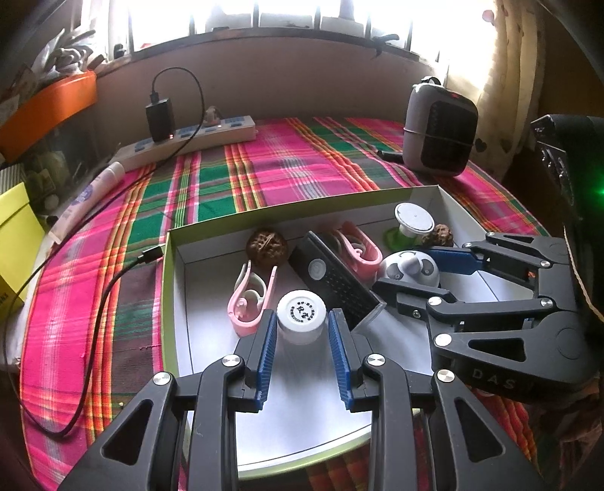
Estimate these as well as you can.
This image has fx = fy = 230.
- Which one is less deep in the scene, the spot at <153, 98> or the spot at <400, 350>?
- the spot at <400, 350>
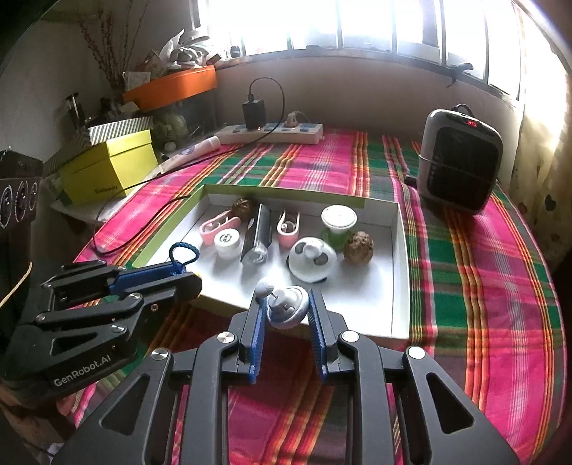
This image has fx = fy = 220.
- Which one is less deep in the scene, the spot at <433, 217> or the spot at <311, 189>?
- the spot at <433, 217>
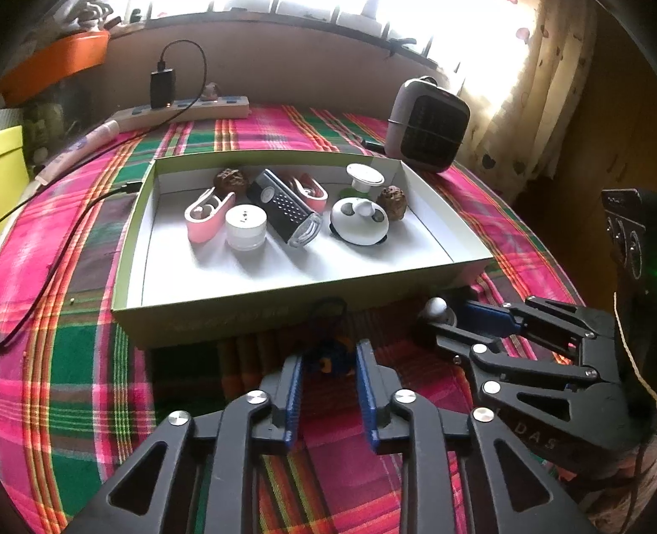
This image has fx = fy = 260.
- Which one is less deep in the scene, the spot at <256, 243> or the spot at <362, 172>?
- the spot at <256, 243>
